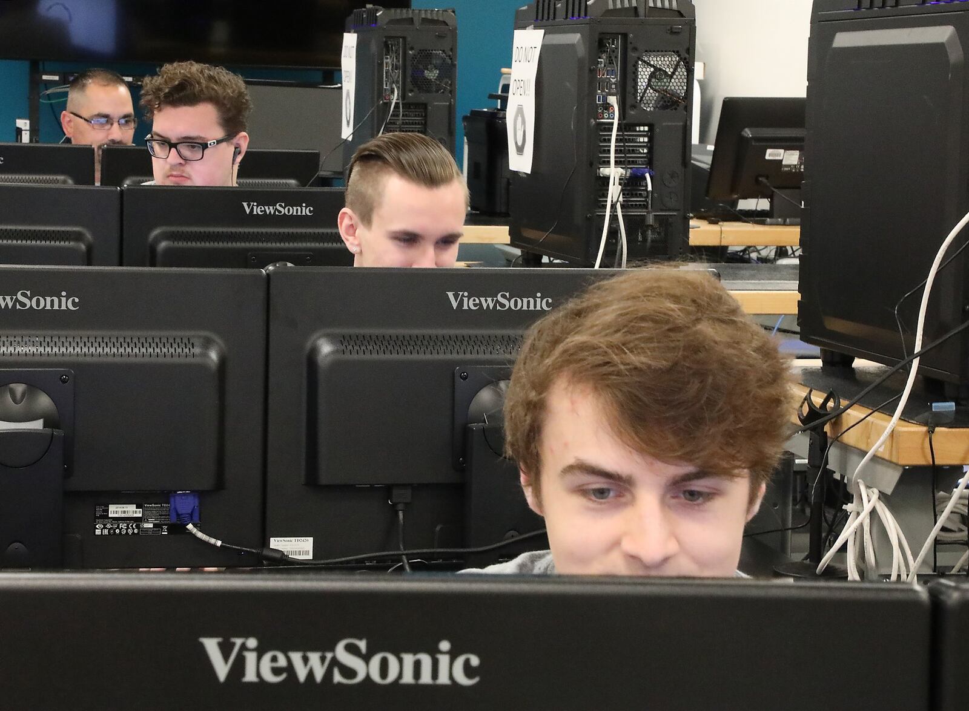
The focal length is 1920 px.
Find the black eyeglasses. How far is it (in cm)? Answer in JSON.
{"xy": [183, 147], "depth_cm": 365.2}
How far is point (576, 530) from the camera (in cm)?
192.7
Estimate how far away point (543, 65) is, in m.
3.397
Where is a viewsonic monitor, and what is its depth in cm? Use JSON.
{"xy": [397, 404], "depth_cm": 218.7}
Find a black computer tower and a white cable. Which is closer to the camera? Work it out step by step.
Black computer tower: at (403, 75), depth ≈ 431.7 cm
White cable: at (610, 179), depth ≈ 328.2 cm
Comparison: 328.2 < 431.7
Closer to the camera: white cable
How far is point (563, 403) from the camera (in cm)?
195.6
